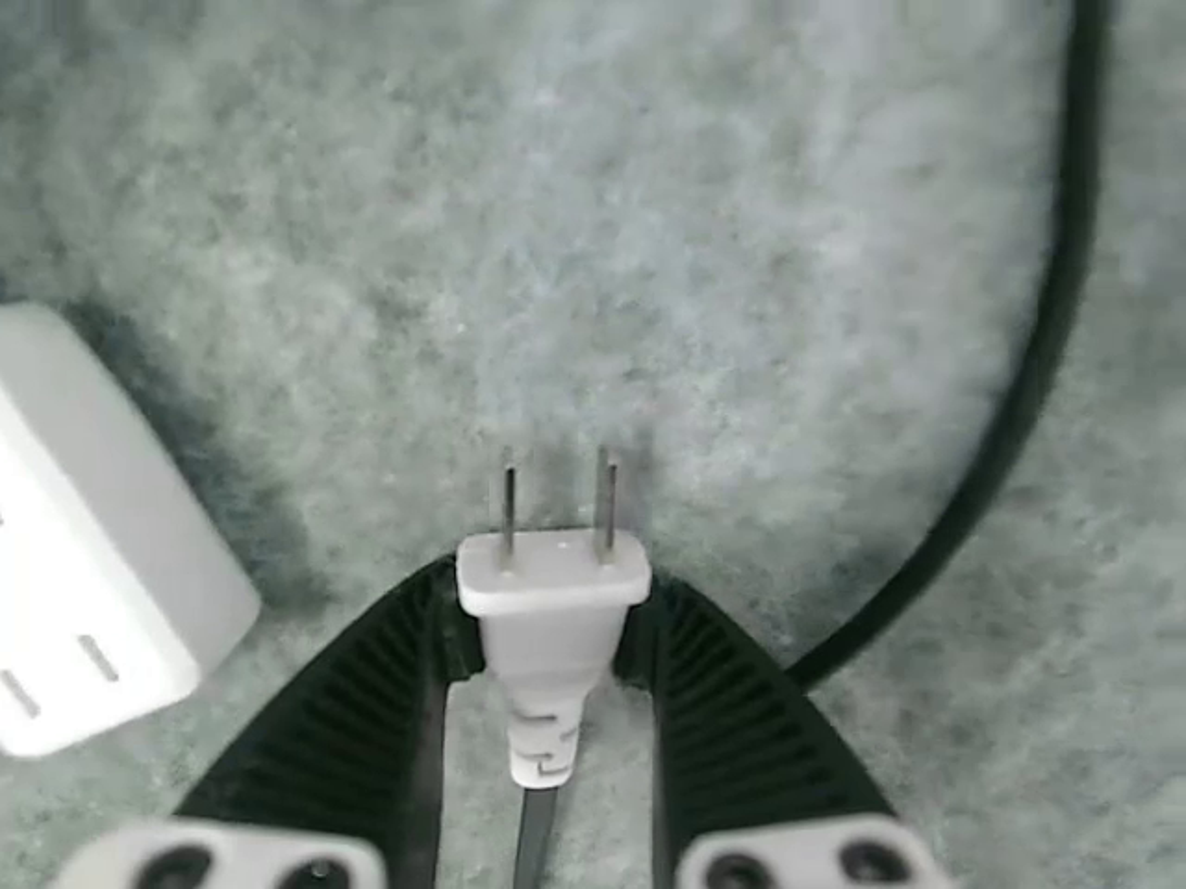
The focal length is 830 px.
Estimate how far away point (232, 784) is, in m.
0.080
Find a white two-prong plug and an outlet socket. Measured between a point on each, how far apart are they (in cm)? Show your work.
White two-prong plug: at (549, 610), depth: about 10.4 cm
Outlet socket: at (84, 554), depth: about 9.4 cm
Difference across the image: about 5.2 cm
Depth difference = 10.4 - 9.4 = 1.0 cm
Straight-line distance = sqrt(difference across the image^2 + depth difference^2) = sqrt(5.2^2 + 1.0^2) = 5.3 cm
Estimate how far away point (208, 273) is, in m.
0.101
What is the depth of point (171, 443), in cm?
11.0
